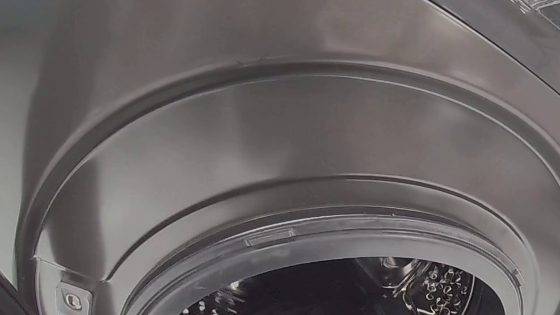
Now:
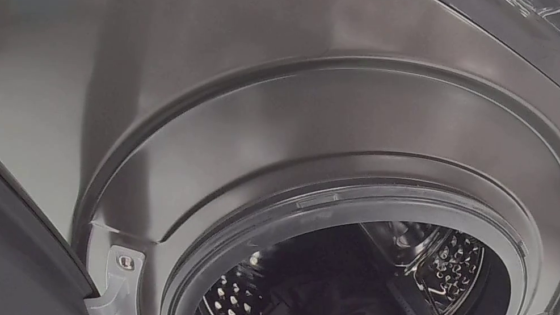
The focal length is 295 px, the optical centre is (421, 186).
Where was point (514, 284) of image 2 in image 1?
[509, 314]
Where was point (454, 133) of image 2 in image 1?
[434, 150]
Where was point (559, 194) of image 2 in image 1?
[558, 215]
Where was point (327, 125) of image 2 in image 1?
[277, 146]
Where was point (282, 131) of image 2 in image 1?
[224, 154]
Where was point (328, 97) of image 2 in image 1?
[276, 111]
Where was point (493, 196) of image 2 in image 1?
[483, 221]
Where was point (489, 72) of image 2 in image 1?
[474, 77]
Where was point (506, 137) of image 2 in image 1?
[497, 153]
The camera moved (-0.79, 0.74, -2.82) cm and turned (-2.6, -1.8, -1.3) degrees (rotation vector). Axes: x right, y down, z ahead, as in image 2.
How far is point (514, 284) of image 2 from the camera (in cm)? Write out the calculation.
Same point in image 1: (509, 314)
Lens distortion: too large to triangulate
Depth by eye ≈ 25.2 cm
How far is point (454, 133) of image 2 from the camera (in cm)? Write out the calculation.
Same point in image 1: (434, 150)
Lens distortion: small
Corrected for the turn = (434, 150) rotated by (2.6, 1.8, 1.3) degrees = (444, 137)
Shift in x = 444 − 454 = -10 px
Pixels from centre = 444 − 421 = 23 px
Depth = (focal length × move right − pixels from centre × move ahead) / shift = (295 × (-0.79) − 23 × (-2.82)) / (-10) = (-233.05 − (-64.86)) / (-10) = -168.19 / (-10) = 16.8 cm
